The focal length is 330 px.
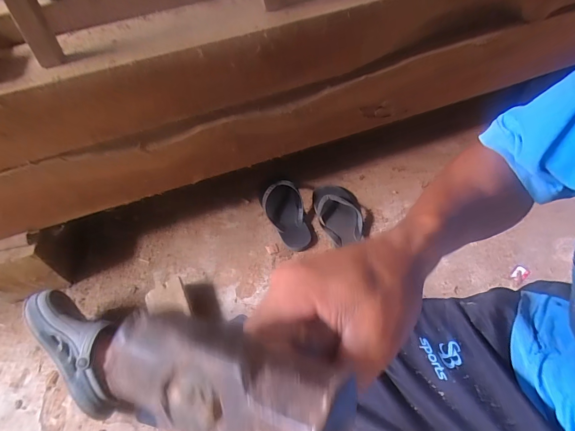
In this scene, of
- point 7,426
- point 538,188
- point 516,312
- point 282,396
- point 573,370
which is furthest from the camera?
point 7,426

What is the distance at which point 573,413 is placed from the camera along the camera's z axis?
1.153ft

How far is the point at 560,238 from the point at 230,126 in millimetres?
794

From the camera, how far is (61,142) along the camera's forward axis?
61.8cm

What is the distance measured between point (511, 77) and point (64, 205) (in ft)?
3.769

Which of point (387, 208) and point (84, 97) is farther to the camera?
point (387, 208)

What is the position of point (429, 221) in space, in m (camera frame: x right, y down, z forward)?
(0.099, 0.004, 0.231)

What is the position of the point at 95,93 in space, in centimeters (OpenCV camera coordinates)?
(-33.4, -21.2, 57.6)

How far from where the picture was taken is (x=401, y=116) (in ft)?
2.784

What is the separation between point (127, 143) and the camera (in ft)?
2.172

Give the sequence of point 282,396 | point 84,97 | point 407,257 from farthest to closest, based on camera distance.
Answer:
1. point 84,97
2. point 407,257
3. point 282,396

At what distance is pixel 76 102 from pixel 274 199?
18.32 inches

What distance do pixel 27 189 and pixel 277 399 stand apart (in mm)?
767

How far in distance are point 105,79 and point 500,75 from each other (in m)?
0.934

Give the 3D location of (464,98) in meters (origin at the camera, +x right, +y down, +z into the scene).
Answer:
(0.476, -0.316, 0.891)

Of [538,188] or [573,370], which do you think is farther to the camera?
[573,370]

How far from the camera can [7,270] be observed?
0.709 meters

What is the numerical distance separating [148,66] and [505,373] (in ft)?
2.257

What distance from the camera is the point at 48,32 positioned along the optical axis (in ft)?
1.754

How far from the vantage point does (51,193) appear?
2.230ft

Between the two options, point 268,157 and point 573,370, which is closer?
point 573,370

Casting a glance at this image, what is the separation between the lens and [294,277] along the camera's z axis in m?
0.177

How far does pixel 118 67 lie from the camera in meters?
0.546
